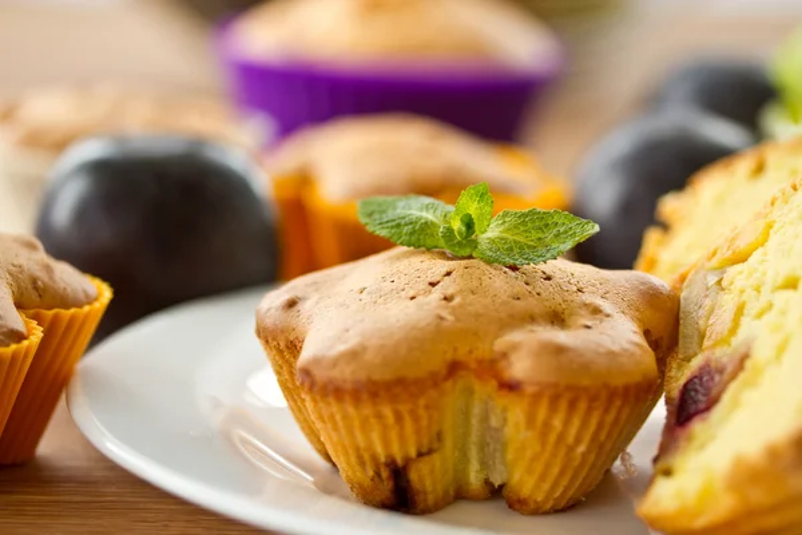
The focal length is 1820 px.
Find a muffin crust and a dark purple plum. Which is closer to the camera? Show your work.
Muffin crust: pixel (473, 320), depth ≈ 29.5 cm
Dark purple plum: pixel (159, 220), depth ≈ 42.6 cm
Depths: 29.5 < 42.6
Answer: muffin crust
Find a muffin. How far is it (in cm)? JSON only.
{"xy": [469, 372], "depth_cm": 29.4}
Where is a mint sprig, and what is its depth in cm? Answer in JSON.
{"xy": [476, 226], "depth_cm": 31.9}
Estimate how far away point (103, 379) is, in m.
0.344
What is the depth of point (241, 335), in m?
0.390
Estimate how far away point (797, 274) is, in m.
0.297
